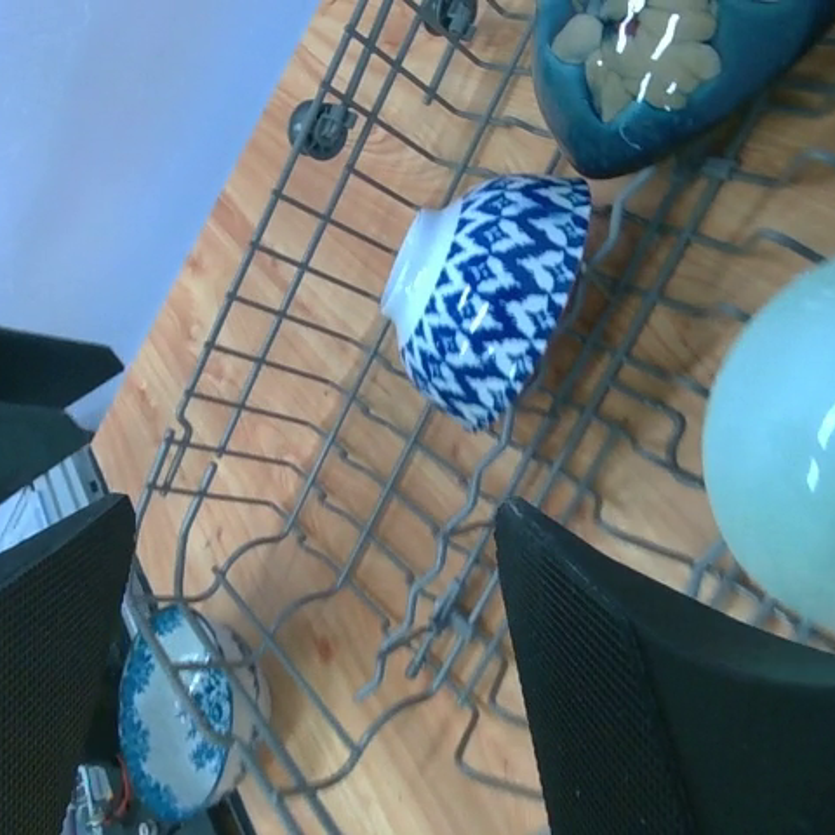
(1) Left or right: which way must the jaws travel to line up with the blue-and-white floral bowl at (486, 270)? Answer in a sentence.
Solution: To bring the tool in line with the blue-and-white floral bowl at (486, 270), nudge it right.
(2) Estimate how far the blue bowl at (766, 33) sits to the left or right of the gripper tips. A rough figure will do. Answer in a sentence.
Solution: The sideways correction needed to align the end effector with the blue bowl at (766, 33) is 5 inches right.
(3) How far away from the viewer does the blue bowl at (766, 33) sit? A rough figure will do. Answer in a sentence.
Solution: In camera coordinates, the blue bowl at (766, 33) has a depth of 9 inches.
